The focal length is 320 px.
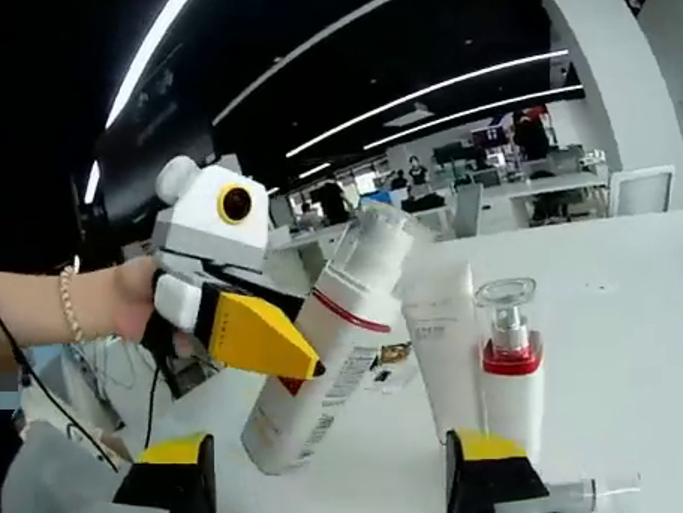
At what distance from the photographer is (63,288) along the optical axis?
19.1 centimetres

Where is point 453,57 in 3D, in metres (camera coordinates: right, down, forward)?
(1.526, -2.774, 3.539)

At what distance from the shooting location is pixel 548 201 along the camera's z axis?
293.1cm

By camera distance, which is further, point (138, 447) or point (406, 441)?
point (138, 447)

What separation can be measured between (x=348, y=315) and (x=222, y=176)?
5.73 inches

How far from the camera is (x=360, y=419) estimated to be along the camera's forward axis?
345mm

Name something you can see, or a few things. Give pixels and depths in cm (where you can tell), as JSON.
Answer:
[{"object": "tube", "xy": [447, 341], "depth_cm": 20.0}, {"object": "vial", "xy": [592, 492]}, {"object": "red-banded bottle", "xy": [511, 371], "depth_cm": 16.0}]

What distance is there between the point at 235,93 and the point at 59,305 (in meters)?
3.791

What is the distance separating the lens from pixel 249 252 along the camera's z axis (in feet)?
0.718

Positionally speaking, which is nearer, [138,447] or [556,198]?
[138,447]

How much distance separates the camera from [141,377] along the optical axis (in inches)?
59.90

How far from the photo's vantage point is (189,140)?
2.073 feet

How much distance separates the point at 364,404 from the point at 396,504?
6.72 inches

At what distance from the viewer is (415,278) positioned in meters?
0.208

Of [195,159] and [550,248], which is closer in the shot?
[195,159]

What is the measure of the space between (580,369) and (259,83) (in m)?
3.807

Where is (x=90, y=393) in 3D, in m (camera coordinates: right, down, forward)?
(-1.633, 0.831, 1.426)

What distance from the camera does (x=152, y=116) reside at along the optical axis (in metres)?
0.670
